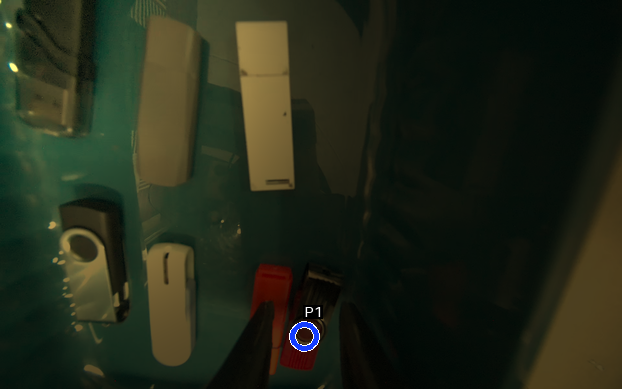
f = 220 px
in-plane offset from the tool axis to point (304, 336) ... left 0.2 centimeters, down 0.7 centimeters
